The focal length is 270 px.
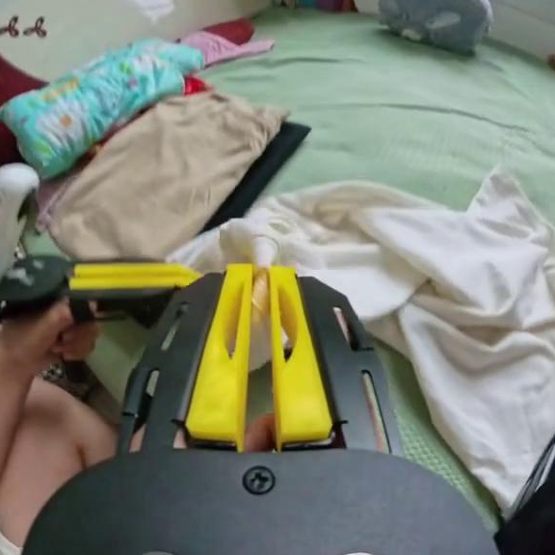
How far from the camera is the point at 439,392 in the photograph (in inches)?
10.36

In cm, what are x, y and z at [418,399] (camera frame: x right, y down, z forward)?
(16.7, 14.3, 27.5)

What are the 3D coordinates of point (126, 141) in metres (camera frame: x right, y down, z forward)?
(-0.291, -0.265, 0.433)

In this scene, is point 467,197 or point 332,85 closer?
point 467,197

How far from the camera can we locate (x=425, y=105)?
0.527m

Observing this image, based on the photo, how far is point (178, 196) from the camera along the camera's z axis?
1.302ft

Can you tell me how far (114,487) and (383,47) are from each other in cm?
125.3

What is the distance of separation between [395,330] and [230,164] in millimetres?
349

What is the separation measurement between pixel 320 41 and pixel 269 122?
2.770ft

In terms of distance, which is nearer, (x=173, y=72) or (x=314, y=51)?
(x=173, y=72)

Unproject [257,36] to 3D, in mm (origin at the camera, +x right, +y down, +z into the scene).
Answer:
(-86, -1190, 1012)

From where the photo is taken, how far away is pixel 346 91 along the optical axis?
23.68 inches

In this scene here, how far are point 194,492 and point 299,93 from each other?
2.638 ft

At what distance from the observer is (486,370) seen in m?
0.265

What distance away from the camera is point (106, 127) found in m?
0.580

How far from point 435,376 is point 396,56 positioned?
1.025 meters

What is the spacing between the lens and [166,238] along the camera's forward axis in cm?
37.1

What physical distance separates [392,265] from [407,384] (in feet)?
0.488

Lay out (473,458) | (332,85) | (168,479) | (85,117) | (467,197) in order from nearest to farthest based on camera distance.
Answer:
(168,479) → (473,458) → (467,197) → (85,117) → (332,85)

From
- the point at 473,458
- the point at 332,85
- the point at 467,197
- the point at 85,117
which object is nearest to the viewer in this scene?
the point at 473,458

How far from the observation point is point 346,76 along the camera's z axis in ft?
2.127

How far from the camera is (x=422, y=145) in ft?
1.494

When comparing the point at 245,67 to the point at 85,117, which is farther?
the point at 245,67
